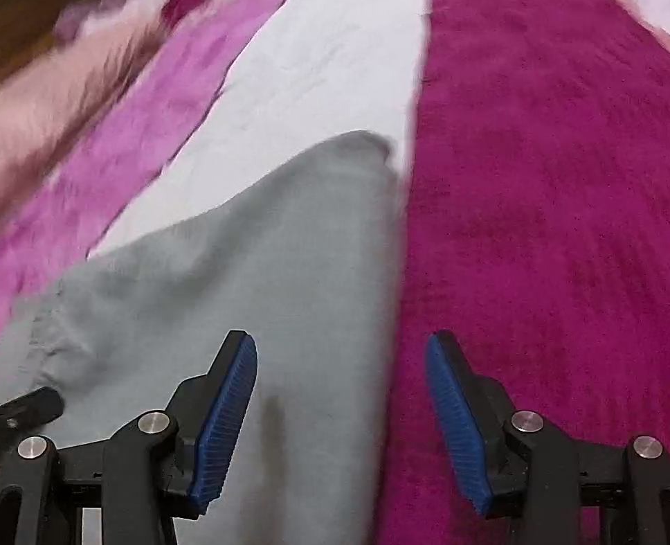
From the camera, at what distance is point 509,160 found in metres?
0.183

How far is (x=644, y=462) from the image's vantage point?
0.197ft

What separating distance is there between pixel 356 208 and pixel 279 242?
3.7 cm

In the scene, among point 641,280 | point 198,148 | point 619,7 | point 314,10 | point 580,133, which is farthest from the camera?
point 314,10

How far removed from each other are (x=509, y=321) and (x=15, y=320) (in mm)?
399

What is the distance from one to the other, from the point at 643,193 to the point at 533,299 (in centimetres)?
6.8

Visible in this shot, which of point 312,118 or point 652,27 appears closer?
point 652,27

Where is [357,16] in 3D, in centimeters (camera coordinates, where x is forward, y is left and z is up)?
(43.1, -2.6, 29.6)

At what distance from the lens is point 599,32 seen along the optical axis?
0.685 feet

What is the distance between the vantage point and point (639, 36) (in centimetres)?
18.8

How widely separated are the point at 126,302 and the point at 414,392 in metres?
0.158

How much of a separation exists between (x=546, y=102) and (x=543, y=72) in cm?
3.5

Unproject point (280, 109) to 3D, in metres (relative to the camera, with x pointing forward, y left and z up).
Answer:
(0.349, 0.048, 0.141)

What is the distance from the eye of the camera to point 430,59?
280 mm

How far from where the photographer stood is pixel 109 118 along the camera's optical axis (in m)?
0.745

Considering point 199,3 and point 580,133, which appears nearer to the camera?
point 580,133

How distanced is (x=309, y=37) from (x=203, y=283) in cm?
39.0

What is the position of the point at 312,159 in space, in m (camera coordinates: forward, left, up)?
(0.200, 0.011, 0.054)

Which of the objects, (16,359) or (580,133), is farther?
(16,359)

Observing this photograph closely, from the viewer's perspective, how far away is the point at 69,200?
1.560ft

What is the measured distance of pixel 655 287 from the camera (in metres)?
0.117

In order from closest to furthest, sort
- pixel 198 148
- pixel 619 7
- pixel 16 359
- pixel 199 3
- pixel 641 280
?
1. pixel 641 280
2. pixel 619 7
3. pixel 16 359
4. pixel 198 148
5. pixel 199 3

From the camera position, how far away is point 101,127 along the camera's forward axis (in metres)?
0.732
